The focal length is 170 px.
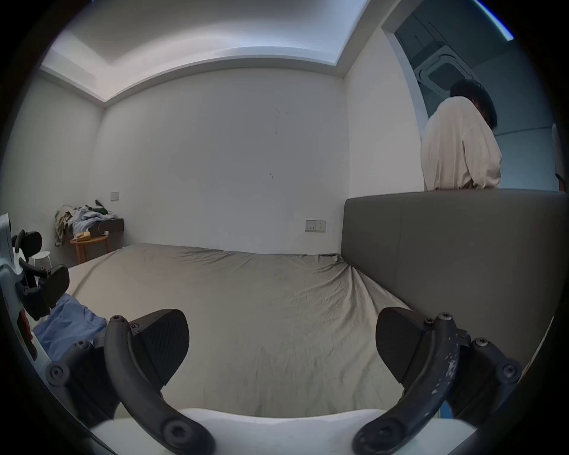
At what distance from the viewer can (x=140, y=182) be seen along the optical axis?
4.079 ft

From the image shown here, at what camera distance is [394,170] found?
79.3 cm

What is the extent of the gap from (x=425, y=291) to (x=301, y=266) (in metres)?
0.774

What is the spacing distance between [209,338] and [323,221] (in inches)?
47.77

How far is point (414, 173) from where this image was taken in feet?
2.081

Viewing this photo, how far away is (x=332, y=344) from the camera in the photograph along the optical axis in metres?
0.414

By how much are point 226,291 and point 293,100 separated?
1.614 meters

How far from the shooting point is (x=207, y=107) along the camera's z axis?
3.987ft

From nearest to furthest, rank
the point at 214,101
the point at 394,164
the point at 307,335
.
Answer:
1. the point at 307,335
2. the point at 394,164
3. the point at 214,101

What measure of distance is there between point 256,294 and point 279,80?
5.979 ft

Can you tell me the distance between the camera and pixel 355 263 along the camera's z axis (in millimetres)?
1107

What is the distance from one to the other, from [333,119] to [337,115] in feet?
0.232

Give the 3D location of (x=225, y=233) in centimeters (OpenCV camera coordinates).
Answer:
(-50.0, 4.9, 136.2)

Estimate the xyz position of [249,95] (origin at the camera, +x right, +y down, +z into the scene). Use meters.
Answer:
(-0.326, -1.235, 1.232)

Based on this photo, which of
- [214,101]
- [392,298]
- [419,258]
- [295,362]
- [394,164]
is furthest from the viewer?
[214,101]

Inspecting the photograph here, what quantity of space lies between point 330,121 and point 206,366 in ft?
5.841

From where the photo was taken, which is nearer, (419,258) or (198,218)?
(419,258)

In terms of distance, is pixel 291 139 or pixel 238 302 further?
pixel 291 139

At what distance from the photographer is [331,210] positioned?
1.400 meters

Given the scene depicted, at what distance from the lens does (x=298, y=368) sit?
0.327m

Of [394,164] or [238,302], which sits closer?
[238,302]

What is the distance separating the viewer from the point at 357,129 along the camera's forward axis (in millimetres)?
1168

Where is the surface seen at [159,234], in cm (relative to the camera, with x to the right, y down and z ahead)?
(-119.6, 6.1, 131.8)
